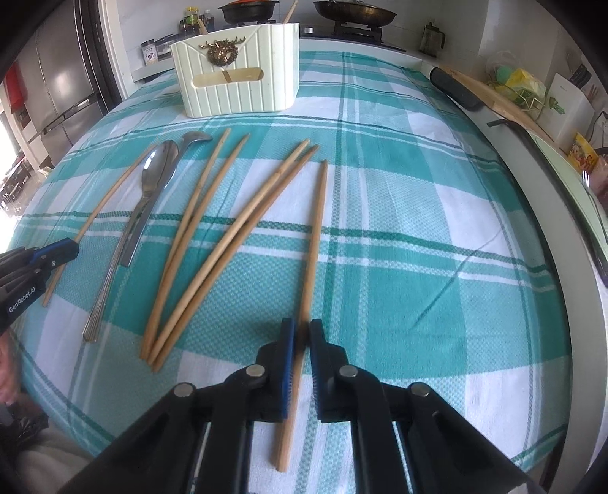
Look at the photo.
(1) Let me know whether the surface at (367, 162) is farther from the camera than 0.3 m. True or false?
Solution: false
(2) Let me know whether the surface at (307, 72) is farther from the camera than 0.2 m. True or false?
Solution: true
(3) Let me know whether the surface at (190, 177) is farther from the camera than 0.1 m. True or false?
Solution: true
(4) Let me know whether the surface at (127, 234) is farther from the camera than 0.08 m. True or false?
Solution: true
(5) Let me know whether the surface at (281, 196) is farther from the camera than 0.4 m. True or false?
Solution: false
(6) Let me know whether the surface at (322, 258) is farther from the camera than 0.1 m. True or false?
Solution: true
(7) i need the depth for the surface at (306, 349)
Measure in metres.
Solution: about 0.121 m
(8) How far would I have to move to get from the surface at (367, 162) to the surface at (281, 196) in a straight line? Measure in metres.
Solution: about 0.094 m
